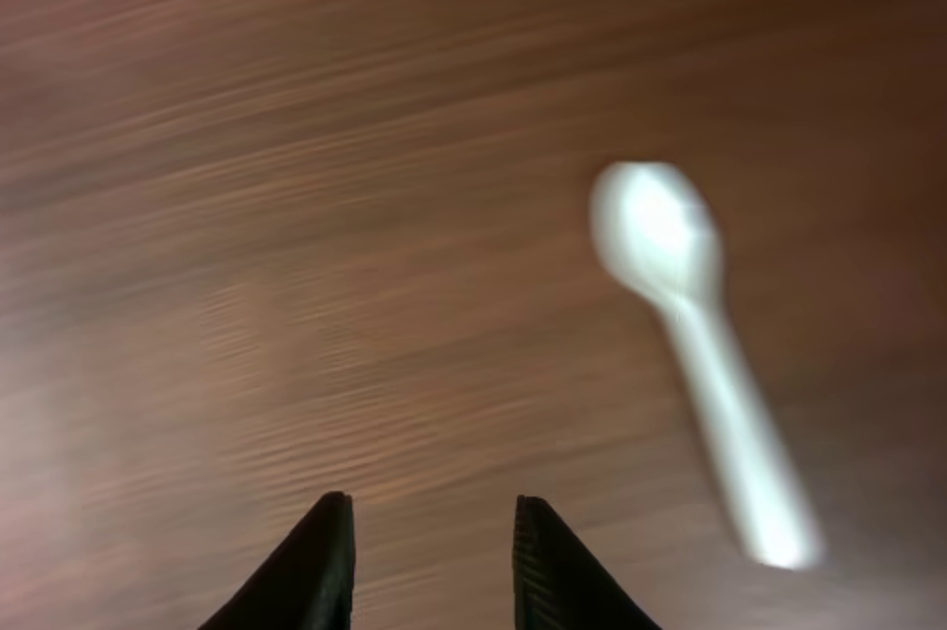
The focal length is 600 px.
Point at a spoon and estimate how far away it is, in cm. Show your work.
Position in the image: (653, 228)
Edges: (621, 163), (806, 565)
Size in pixels = sqrt((806 - 621)^2 + (565 - 163)^2) = 443 px
Actual size ≈ 16.8 cm
Distance from the camera = focal length * actual size / size in pixels = 600 * 16.8 / 443 = 22.8 cm
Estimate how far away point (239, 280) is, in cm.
23.5
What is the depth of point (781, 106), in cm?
24.3
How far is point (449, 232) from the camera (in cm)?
23.7
